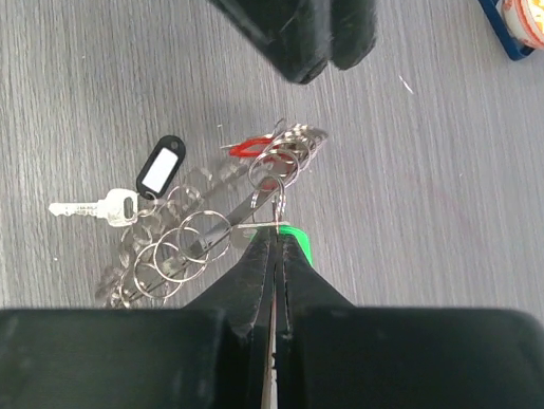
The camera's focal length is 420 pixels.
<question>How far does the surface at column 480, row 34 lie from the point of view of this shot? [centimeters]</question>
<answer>It's roughly 45.6 cm from the lens.</answer>
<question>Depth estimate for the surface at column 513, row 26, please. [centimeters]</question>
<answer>Maybe 43.9 cm.</answer>
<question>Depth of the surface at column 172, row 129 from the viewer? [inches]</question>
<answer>It's 11.6 in away.</answer>
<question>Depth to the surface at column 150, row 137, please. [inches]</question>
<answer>Around 11.3 in.</answer>
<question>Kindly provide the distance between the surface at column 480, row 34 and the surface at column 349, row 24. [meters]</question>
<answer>Estimated: 0.418 m.</answer>
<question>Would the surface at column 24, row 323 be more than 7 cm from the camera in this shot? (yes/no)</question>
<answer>no</answer>
